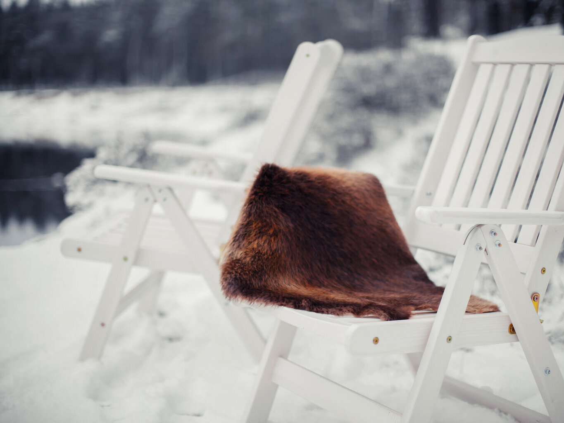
The chair backrest near 517,139 sits 1.9 metres from the camera.
Relative to the camera, the fur throw on seat near 325,248 sits at a depth of 1.8 metres.
The width of the white wooden folding chair near 176,222 is 0.7 metres.
Judging from the image, the white wooden folding chair near 176,222 is about 1.2 metres long.
The distance of the white wooden folding chair near 176,222 from the chair seat near 395,330 is about 0.8 metres.
